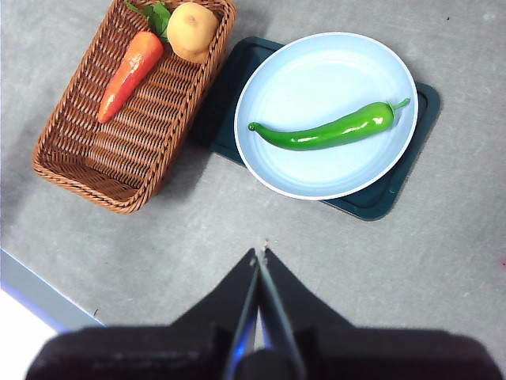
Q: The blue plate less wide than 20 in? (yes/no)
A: yes
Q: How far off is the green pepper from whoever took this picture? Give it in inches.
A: 14.2
